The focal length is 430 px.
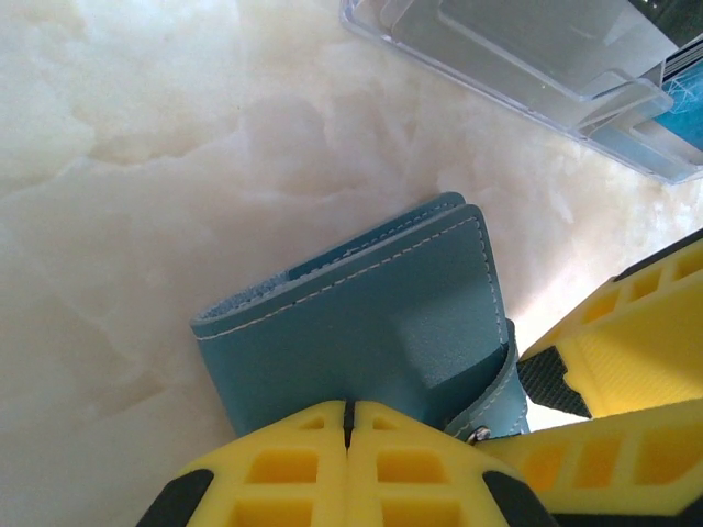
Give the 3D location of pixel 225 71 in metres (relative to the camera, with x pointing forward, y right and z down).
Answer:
(0.089, -0.024, -0.040)

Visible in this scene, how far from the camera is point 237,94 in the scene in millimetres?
90

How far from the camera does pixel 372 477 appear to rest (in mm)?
62

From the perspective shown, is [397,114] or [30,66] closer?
[30,66]

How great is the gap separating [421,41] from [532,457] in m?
0.10

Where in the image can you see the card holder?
(374,329)

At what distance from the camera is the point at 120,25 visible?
0.08m

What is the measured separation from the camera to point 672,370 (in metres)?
0.10

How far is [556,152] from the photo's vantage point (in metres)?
0.16

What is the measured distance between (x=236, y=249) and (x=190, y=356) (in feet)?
0.08

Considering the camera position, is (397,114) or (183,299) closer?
(183,299)

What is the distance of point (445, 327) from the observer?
0.331 feet

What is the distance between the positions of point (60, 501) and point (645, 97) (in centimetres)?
18.6

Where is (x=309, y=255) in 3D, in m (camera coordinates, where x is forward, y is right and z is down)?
(0.101, -0.008, -0.003)

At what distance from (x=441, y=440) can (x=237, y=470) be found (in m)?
0.03

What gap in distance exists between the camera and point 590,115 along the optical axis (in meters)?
0.15

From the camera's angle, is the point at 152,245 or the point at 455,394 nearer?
the point at 152,245

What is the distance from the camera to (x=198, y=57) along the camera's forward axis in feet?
0.28
